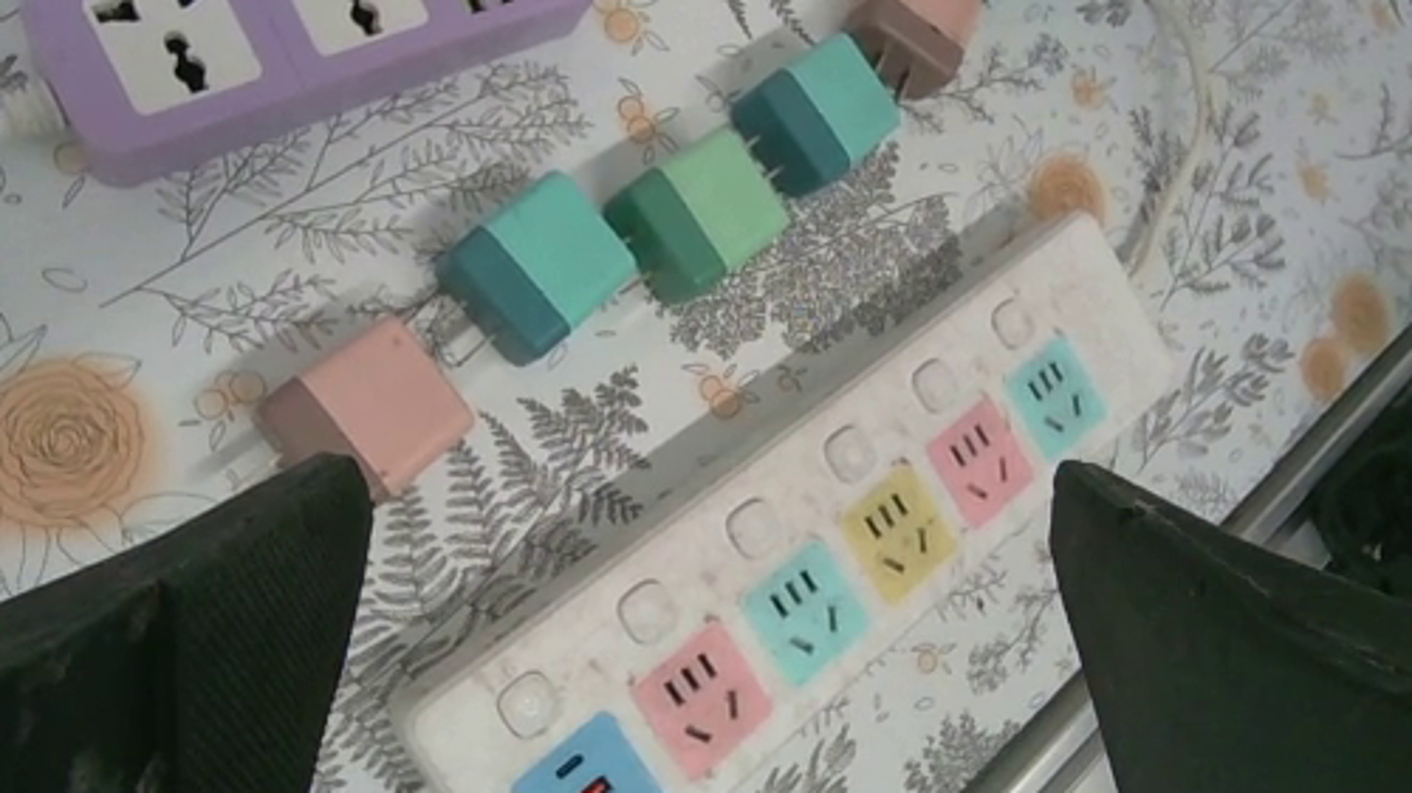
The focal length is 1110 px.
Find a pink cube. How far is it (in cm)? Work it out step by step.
Location: (377, 402)
Edges: (319, 361), (410, 479)
Apparent size = sqrt((410 - 319)^2 + (479 - 361)^2) = 149 px
True size: about 4.0 cm
Depth = focal length * true size / apparent size = 1110 * 4.0 / 149 = 29.8 cm
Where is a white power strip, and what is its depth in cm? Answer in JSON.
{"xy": [588, 726], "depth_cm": 30.5}
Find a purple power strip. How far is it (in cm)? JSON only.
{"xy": [182, 55], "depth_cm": 28.8}
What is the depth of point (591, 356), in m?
0.354
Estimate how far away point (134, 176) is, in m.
0.296
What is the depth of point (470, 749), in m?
0.291
